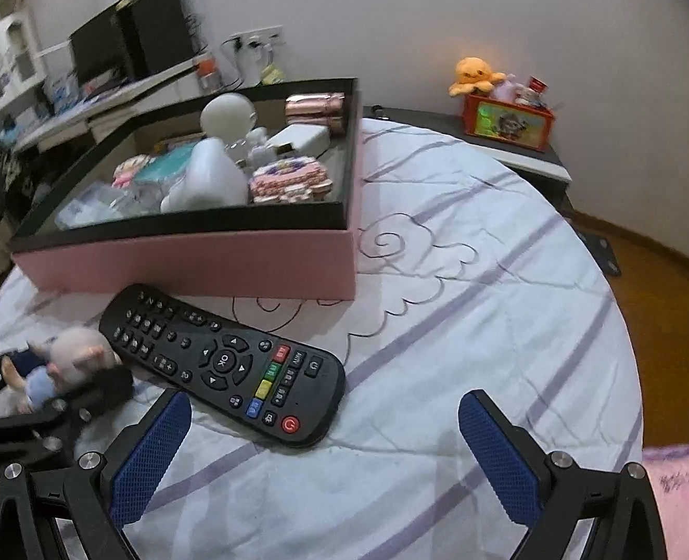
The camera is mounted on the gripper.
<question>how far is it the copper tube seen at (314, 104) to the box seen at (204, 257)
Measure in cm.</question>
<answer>About 19.4 cm</answer>
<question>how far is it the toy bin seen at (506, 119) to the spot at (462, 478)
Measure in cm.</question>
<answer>About 114.9 cm</answer>
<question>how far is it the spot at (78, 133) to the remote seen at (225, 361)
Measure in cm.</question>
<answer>About 145.7 cm</answer>
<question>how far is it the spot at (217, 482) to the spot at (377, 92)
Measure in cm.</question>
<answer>About 136.3 cm</answer>
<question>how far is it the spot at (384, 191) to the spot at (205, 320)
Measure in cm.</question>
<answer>About 15.2 cm</answer>
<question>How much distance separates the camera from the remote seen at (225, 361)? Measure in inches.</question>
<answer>About 5.2 in</answer>
